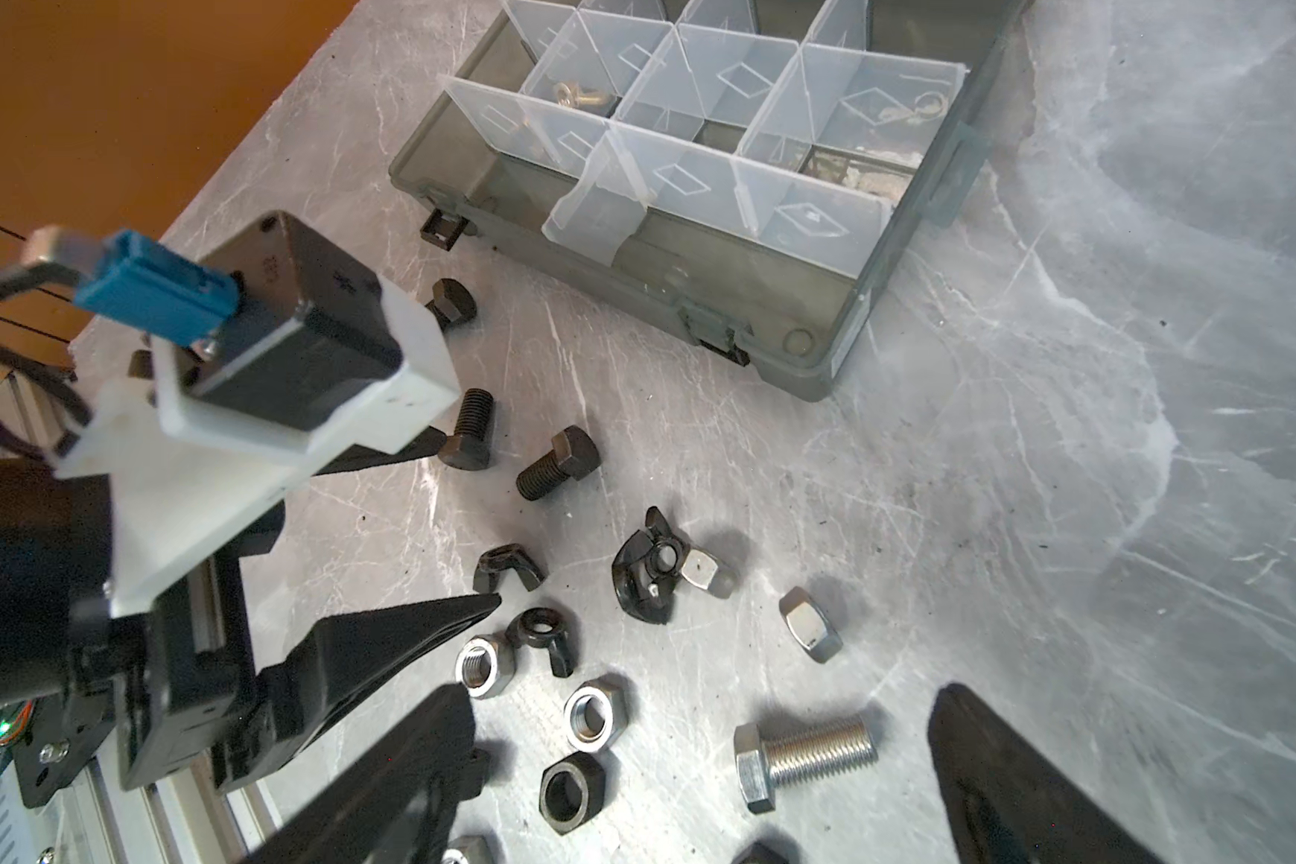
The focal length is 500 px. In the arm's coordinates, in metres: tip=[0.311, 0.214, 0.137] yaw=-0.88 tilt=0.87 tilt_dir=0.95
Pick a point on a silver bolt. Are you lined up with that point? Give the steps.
Silver bolt: at (804, 752)
Going straight down, the gripper lands at: (783, 665)
Error right in the image: about 0.008 m
Error up in the image: about -0.026 m
Image right, in the arm's axes = (cos(yaw), sin(yaw)) = (cos(-0.88), sin(-0.88)) = (0.637, -0.771)
Image up, in the arm's axes = (-sin(yaw), cos(yaw)) = (0.771, 0.637)
Move = error right * image right + error up * image up = 0.008 * (0.637, -0.771) + (-0.026) * (0.771, 0.637) = (-0.015, -0.023) m
Goal = tip + move = (0.311, 0.214) + (-0.015, -0.023) = (0.296, 0.191) m
Length of the move = sqrt((-0.015)^2 + (-0.023)^2) = 0.027 m
Lined up (within 0.02 m)? 0.027 >= 0.02, so no
